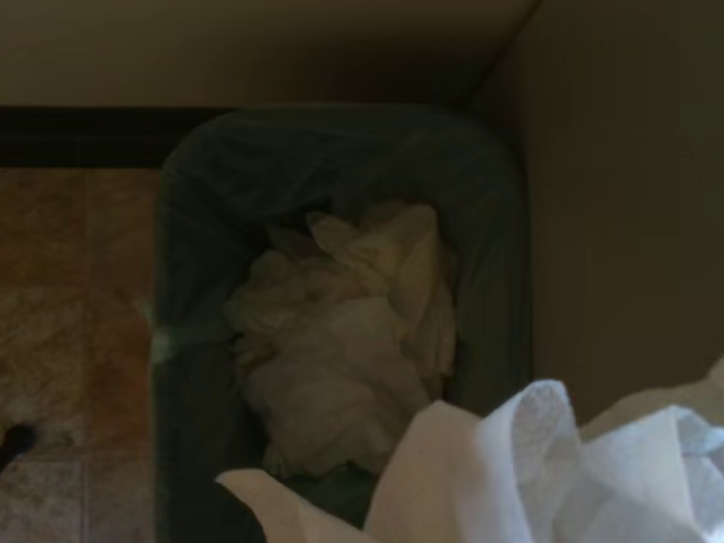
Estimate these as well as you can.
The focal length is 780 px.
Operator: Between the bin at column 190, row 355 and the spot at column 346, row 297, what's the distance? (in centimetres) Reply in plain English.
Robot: A straight line from the bin at column 190, row 355 to the spot at column 346, row 297 would be 19 centimeters long.
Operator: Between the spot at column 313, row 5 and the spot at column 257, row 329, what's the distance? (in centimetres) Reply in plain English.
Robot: A straight line from the spot at column 313, row 5 to the spot at column 257, row 329 would be 31 centimeters long.
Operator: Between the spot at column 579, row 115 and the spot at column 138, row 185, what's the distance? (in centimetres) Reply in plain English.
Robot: A straight line from the spot at column 579, row 115 to the spot at column 138, row 185 would be 58 centimeters long.
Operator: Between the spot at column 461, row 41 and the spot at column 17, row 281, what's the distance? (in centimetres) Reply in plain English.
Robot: A straight line from the spot at column 461, row 41 to the spot at column 17, row 281 would be 58 centimeters long.
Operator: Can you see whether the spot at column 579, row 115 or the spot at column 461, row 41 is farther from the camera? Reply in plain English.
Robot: As for the spot at column 579, row 115 and the spot at column 461, row 41, the farther away is the spot at column 461, row 41.
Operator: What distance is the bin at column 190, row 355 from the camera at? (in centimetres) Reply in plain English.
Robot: Measured from the camera, the bin at column 190, row 355 is 56 centimeters away.
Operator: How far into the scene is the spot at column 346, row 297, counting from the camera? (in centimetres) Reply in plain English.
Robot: The spot at column 346, row 297 appears at a camera distance of 72 centimeters.
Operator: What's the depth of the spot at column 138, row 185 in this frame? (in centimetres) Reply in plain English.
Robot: Seen from the camera, the spot at column 138, row 185 lies at a depth of 89 centimeters.
